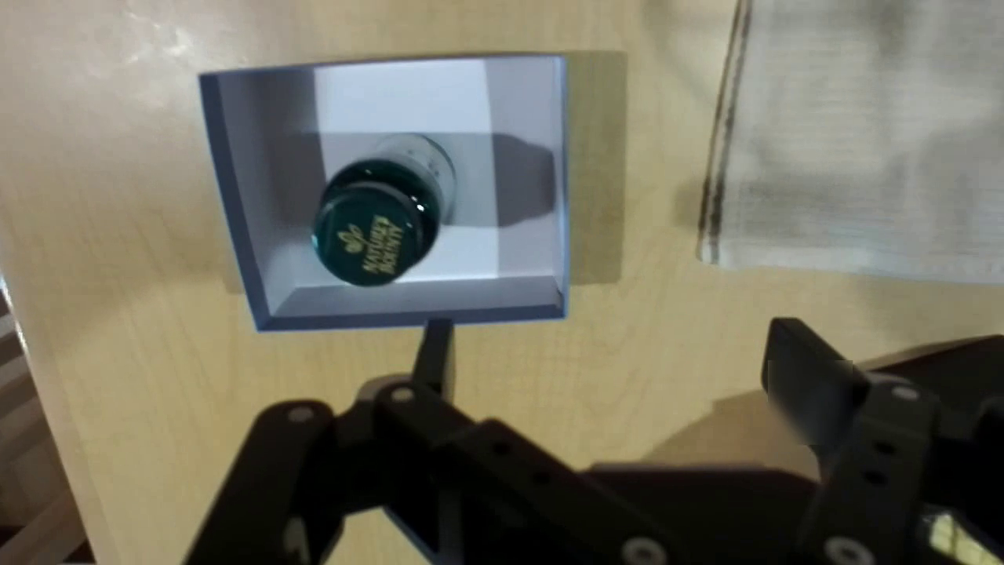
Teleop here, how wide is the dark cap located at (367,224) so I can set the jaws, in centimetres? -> Roughly 4.0 centimetres.
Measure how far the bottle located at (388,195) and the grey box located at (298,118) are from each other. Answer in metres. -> Close to 0.121 metres.
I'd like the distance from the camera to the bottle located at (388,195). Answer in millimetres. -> Its depth is about 211 millimetres.
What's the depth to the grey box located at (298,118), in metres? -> Approximately 0.299 metres.
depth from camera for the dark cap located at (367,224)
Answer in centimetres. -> 20.8 centimetres or so.
